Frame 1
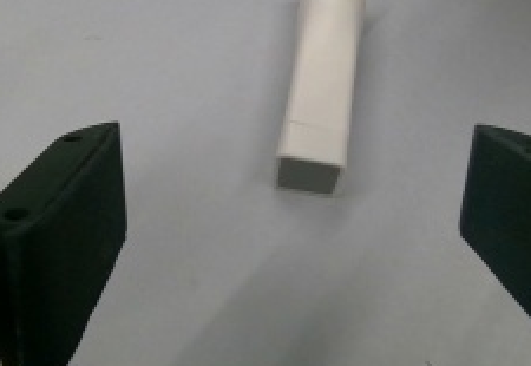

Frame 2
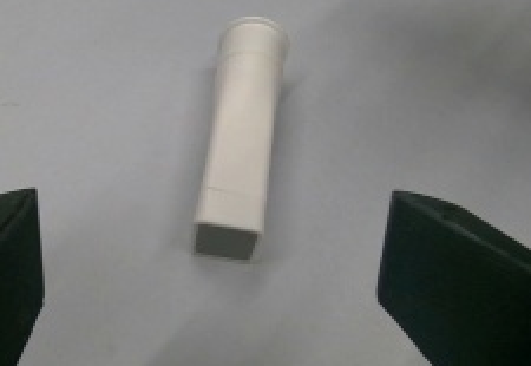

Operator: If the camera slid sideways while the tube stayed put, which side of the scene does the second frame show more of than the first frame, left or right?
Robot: right
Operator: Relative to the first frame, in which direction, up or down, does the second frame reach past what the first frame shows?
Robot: up
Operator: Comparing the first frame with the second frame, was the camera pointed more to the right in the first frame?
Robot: no
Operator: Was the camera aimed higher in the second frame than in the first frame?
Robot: yes
